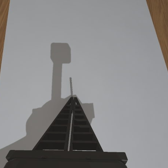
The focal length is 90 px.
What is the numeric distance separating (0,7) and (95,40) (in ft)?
0.618

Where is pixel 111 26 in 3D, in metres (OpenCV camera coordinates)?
(0.062, -0.134, 0.225)

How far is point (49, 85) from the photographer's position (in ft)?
0.507

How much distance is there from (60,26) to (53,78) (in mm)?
111

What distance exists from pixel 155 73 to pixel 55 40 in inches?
8.89

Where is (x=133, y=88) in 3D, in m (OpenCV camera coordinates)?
(0.098, 0.009, 0.196)

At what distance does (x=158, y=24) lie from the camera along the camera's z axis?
271 millimetres

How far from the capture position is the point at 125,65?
0.206 meters

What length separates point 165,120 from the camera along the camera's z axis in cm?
19.6

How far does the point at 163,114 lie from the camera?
0.649 ft

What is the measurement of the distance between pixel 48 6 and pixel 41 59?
122mm

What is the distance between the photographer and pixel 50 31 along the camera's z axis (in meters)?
0.180

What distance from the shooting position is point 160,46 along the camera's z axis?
0.250 meters

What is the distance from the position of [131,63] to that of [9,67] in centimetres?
23.2

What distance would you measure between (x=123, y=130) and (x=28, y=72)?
0.618ft

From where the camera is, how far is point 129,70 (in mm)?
205

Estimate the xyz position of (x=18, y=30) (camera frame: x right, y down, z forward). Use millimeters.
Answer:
(-118, -97, 165)

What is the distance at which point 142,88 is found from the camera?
7.94 inches
